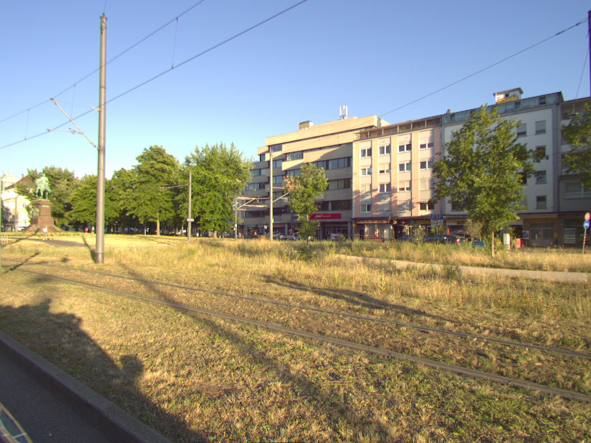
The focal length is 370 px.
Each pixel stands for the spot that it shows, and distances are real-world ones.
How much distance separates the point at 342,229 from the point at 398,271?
6375 centimetres

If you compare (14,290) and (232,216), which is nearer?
(14,290)

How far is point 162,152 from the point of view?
214 feet

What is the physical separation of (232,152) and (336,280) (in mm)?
53859

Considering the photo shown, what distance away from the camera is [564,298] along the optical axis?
7507 mm

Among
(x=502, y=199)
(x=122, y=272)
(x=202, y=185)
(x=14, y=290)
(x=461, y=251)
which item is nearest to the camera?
(x=14, y=290)

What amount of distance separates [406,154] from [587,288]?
48.7 m

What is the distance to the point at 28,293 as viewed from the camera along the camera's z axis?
320 inches

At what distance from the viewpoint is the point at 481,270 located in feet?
46.4

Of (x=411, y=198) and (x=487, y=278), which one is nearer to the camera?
(x=487, y=278)

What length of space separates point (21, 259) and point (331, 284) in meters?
19.3

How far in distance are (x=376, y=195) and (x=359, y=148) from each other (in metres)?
8.21

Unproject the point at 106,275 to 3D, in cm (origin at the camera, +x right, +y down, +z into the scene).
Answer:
(-660, 184, 1264)

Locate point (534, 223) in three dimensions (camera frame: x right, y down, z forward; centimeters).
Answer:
(2901, 24, 4588)

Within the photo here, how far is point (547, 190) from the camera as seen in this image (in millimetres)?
44933

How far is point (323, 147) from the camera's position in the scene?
256 ft

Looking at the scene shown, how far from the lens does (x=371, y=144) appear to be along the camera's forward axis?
196 ft

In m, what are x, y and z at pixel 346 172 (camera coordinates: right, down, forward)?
(9.53, -8.88, 69.10)

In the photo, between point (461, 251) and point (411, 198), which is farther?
point (411, 198)

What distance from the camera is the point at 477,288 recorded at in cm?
936

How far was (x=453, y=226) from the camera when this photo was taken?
51680 mm

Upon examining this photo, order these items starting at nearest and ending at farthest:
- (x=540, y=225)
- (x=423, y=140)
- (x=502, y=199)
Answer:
(x=502, y=199) < (x=540, y=225) < (x=423, y=140)

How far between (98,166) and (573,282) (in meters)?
18.2
